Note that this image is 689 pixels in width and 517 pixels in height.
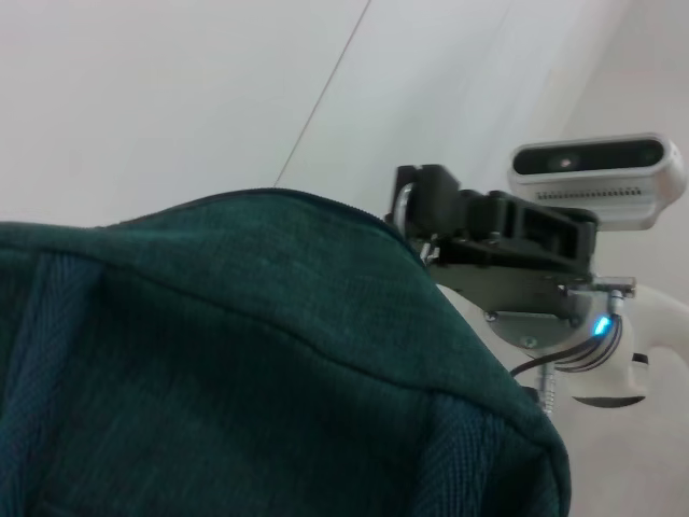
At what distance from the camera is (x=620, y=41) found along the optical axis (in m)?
1.804

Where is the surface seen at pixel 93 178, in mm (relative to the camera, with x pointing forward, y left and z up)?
(497, 184, 63)

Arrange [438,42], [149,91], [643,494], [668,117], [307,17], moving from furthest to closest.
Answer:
[668,117] → [643,494] → [438,42] → [307,17] → [149,91]

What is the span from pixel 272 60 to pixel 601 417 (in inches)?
48.90

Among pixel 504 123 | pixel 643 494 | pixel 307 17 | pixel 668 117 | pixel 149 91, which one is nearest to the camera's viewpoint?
pixel 149 91

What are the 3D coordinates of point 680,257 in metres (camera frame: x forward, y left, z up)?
(1.597, -0.827, 0.009)

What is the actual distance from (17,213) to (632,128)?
5.394 feet

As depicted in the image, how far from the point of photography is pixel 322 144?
2.405 ft

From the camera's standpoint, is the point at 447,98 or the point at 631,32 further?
the point at 631,32

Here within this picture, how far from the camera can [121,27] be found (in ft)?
1.504

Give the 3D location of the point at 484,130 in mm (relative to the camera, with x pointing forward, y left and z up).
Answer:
(1156, -259, 230)

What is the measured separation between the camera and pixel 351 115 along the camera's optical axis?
0.758 m

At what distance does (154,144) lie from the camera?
20.93 inches

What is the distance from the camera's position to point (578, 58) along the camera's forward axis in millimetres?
1459

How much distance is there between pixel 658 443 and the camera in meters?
1.466

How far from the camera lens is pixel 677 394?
4.889 ft

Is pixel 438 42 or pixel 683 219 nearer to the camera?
pixel 438 42

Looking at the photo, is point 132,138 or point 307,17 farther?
point 307,17

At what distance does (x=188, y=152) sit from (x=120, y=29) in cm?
12.9

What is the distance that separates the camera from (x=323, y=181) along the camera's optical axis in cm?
77.1

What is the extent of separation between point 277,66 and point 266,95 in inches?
1.11

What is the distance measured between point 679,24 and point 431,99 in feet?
4.125

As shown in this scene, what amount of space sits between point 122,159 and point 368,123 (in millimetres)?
364
